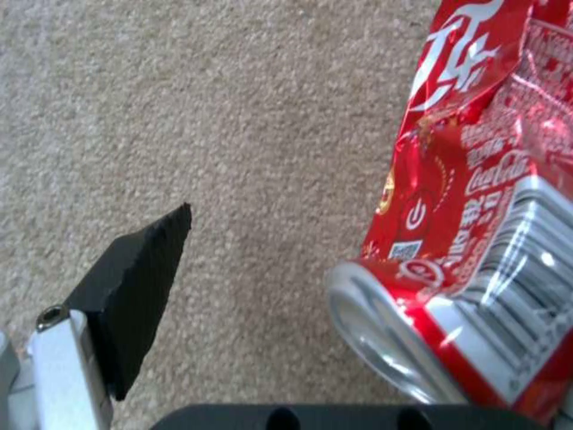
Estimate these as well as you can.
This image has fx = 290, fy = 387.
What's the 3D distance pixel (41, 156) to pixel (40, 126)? Around 0.6 inches.
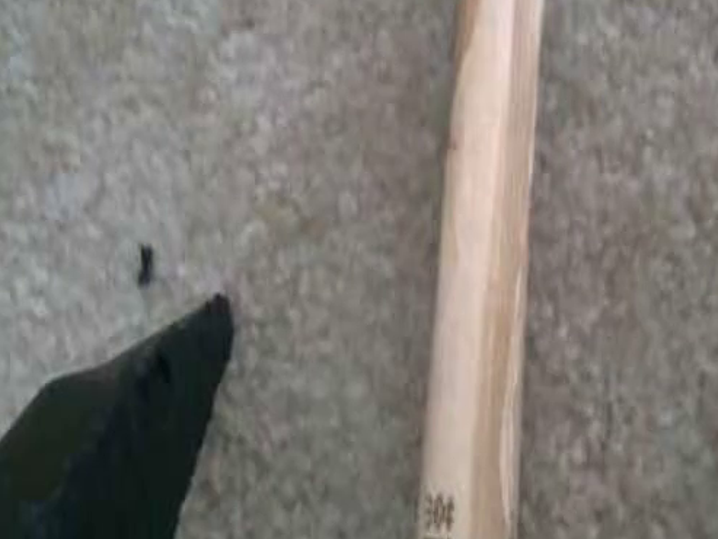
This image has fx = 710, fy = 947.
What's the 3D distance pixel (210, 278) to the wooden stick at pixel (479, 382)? Around 2.0 inches.
